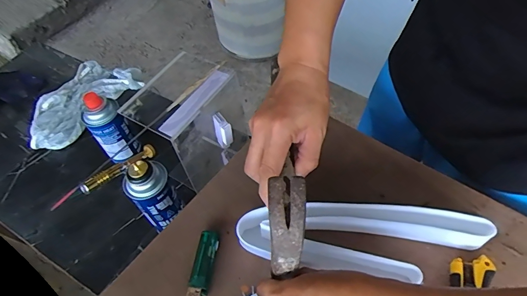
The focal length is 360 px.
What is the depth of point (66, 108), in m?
0.831
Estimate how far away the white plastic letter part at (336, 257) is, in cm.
41.5
